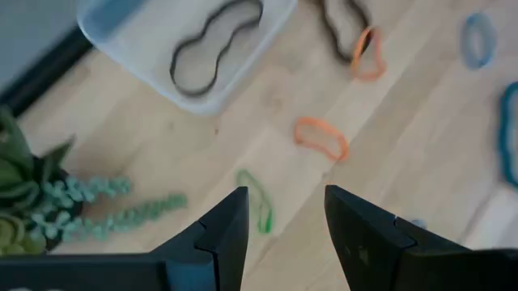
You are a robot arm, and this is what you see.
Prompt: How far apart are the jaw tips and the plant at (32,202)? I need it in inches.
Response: 8.5 in.

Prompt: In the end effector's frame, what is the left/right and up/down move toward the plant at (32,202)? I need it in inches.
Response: 7.5 in left and 2.2 in down.

